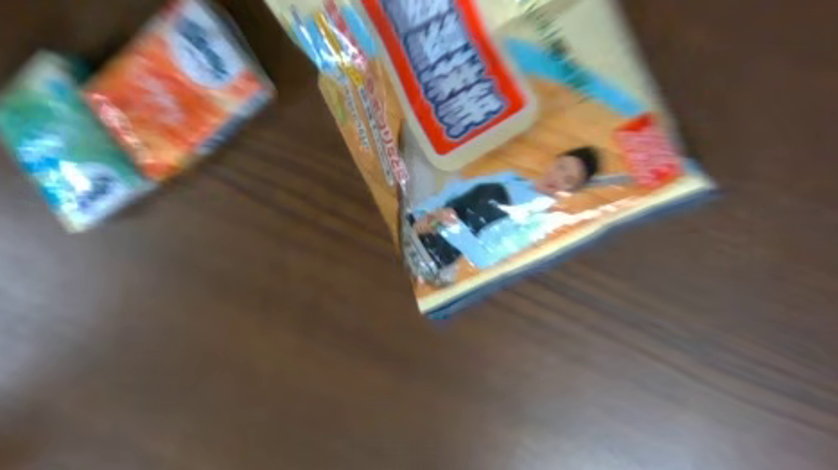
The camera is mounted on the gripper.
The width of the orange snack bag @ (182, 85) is 75 mm.
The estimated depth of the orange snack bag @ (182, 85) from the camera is 267 mm.
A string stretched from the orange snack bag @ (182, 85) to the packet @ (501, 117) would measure 145 mm.
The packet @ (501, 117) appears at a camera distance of 244 mm.
